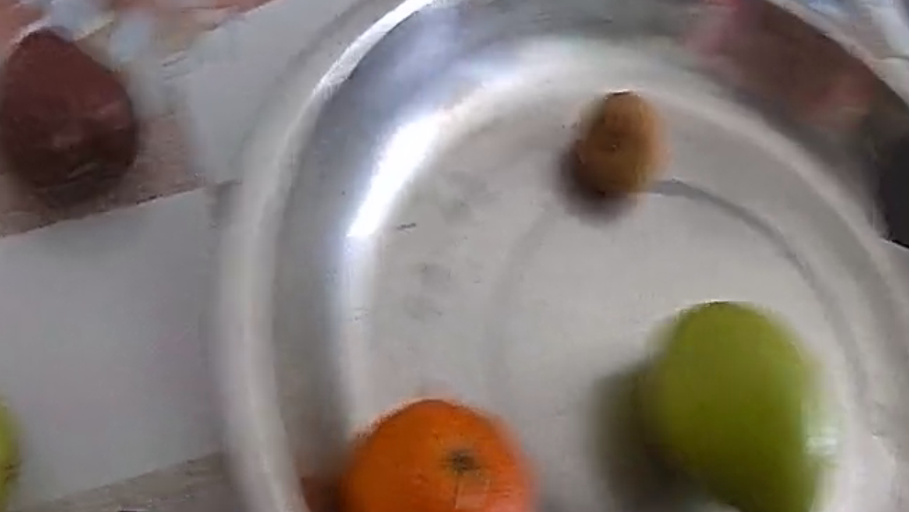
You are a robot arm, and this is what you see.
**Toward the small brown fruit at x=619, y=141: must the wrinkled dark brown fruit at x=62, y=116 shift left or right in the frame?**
right

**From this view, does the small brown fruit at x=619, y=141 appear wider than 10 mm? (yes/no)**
yes

